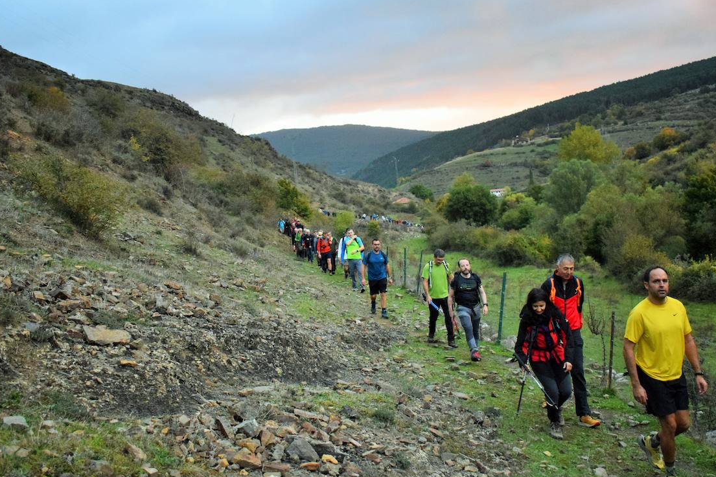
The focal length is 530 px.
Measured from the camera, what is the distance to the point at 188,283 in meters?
9.91

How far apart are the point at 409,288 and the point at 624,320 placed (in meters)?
6.67

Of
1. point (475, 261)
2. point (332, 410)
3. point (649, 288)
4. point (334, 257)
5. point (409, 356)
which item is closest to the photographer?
point (649, 288)

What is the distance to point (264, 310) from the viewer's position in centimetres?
969

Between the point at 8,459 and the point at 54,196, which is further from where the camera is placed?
the point at 54,196

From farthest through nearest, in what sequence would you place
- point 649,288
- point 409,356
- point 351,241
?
point 351,241, point 409,356, point 649,288

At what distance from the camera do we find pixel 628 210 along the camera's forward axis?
83.4 feet

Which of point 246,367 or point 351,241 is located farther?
point 351,241

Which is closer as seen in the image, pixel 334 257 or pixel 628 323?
pixel 628 323

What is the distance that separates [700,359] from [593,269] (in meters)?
13.5

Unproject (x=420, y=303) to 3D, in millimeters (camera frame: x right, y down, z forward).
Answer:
(1789, 1884, 15144)

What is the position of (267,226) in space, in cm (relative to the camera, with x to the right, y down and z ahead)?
(-505, -65, 2928)

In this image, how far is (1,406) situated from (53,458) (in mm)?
968

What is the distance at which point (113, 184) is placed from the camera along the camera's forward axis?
15672mm

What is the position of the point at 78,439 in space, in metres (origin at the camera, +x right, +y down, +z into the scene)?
(-2.02, 1.45, 3.80)

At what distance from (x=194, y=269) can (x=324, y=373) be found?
225 inches

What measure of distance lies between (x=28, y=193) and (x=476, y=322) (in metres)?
10.2

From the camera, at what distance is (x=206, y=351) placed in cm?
648

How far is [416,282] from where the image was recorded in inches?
691

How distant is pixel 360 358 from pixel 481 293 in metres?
2.23

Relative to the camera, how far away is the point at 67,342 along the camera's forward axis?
547 cm

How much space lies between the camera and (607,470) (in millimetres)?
5221

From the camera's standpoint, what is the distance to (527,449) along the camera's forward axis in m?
5.63
